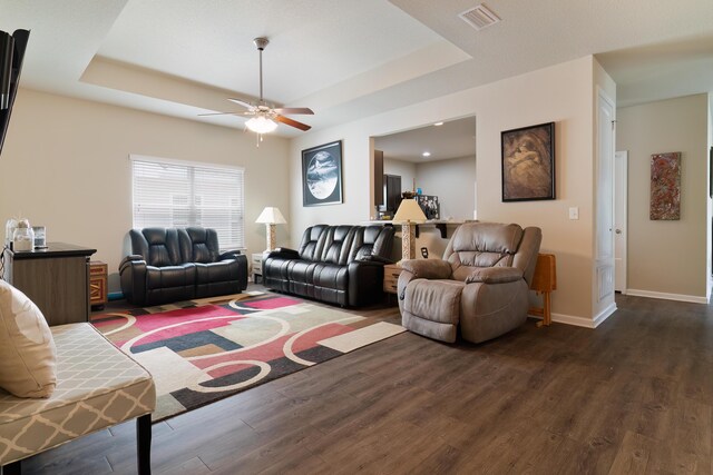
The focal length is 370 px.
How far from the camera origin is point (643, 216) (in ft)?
16.9

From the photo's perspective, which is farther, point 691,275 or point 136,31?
point 691,275

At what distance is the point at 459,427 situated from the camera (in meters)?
1.90

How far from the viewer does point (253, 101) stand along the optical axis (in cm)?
563

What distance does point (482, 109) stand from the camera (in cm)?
441

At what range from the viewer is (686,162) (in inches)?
190

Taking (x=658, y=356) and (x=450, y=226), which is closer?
(x=658, y=356)

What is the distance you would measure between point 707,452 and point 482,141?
3472 mm

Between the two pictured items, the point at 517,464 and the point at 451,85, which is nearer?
the point at 517,464

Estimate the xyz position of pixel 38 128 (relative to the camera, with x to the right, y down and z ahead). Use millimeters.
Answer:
(-3928, -1348, 4551)

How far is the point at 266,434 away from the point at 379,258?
3.13 meters

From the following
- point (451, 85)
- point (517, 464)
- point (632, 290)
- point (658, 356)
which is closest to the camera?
point (517, 464)

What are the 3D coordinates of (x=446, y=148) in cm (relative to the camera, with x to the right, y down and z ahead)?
(203, -202, 834)

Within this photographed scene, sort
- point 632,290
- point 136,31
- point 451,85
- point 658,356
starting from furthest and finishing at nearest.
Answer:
point 632,290 → point 451,85 → point 136,31 → point 658,356

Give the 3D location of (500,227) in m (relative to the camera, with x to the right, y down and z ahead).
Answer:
(1.48, -0.10, 3.79)

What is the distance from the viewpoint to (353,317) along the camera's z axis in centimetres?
409

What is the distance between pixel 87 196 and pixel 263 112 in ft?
9.42

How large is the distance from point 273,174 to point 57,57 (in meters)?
3.67

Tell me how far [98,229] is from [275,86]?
10.2 feet

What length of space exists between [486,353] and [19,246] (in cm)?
332

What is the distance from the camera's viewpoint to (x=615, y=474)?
1535 mm

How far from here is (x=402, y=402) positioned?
2168mm

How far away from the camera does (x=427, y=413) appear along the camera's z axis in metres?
2.04
